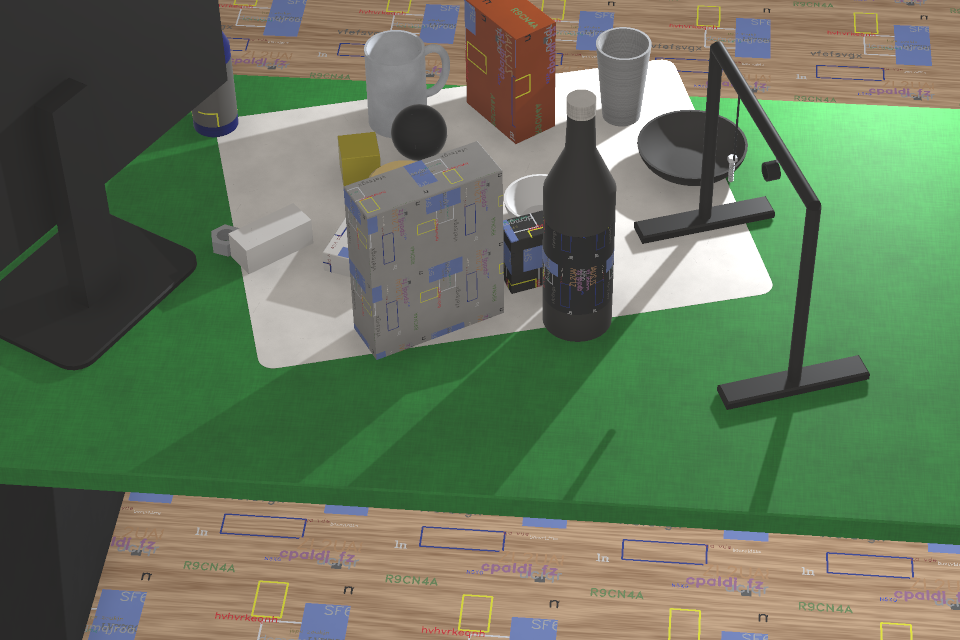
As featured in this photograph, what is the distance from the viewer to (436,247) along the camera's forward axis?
2287 mm

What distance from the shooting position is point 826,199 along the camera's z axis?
2534 millimetres

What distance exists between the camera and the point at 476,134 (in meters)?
2.63

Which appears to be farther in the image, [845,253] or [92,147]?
[845,253]

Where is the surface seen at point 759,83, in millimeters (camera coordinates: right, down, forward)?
(504, -426, 3943)

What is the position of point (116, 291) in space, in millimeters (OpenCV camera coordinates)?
(-403, -32, 2423)

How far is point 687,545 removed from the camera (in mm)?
3149

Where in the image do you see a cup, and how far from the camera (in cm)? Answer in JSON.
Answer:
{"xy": [622, 73], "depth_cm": 257.4}

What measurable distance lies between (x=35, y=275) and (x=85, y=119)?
251mm

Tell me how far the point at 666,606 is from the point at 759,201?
77.5 centimetres

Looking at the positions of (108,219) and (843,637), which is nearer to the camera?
(108,219)

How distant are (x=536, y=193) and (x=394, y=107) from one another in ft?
0.69

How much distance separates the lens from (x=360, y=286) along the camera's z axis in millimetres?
2312

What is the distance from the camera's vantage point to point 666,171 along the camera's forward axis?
2569 millimetres

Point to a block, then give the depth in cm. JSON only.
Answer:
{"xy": [271, 238], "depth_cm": 244.5}

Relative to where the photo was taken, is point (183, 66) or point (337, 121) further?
point (337, 121)

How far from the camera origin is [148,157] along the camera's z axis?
2610mm

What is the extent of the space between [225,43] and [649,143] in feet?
1.68

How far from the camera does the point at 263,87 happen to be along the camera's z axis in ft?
8.88
